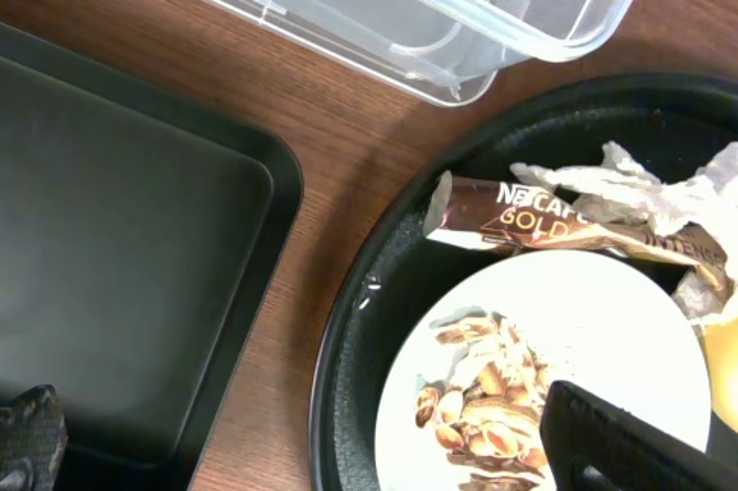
### Looking at the image, is the black tray at (673, 114) situated on the gripper's left or right? Reply in plain English.
I'd say right.

### What distance along the pointing axis separates the jaws from the black tray at (673, 114), in centimetres? Reply in plain English.
The black tray at (673, 114): 20.9 centimetres.

